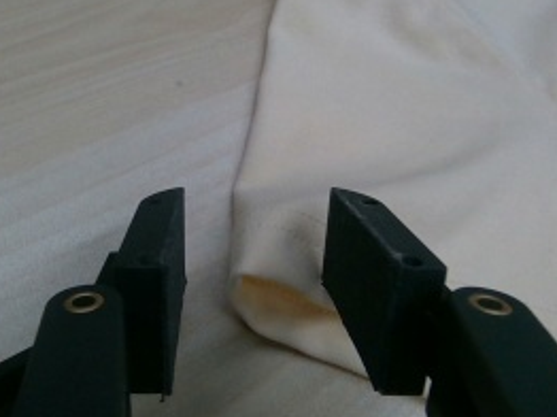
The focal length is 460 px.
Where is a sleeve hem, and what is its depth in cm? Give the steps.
Position in the image: (277, 294)
Endpoints: (291, 348), (312, 299)
Apparent size = √((312 - 291)² + (348 - 299)²) = 53 px
True size ≈ 1.3 cm
Depth = focal length · true size / apparent size = 460 · 1.3 / 53 = 11.3 cm
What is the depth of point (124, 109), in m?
0.146
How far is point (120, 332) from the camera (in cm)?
6.1
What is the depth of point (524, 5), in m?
0.199
